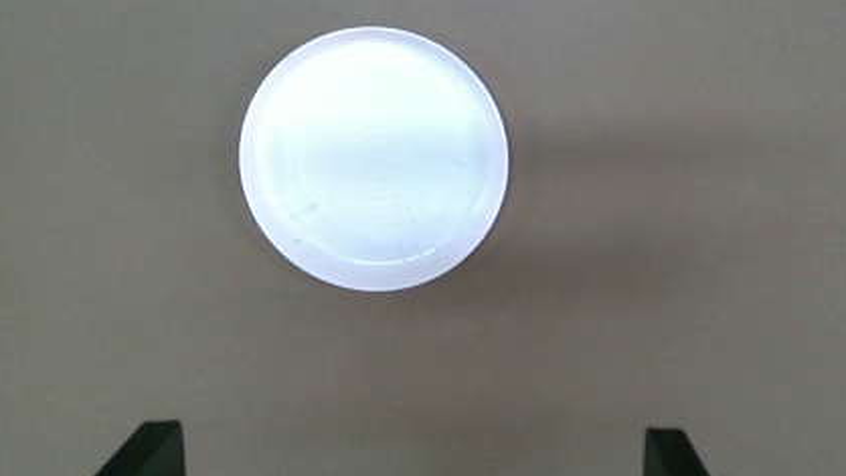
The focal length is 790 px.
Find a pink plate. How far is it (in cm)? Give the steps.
Location: (375, 161)
Endpoints: (239, 159), (509, 159)
Span in pixels = 509 - 239 = 270 px
Physical span ≈ 18.7 cm
Depth = focal length × physical span / span in pixels = 790 × 18.7 / 270 = 54.7 cm
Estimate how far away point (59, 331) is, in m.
0.58
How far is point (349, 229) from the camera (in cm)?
56.3
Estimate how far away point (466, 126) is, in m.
0.55
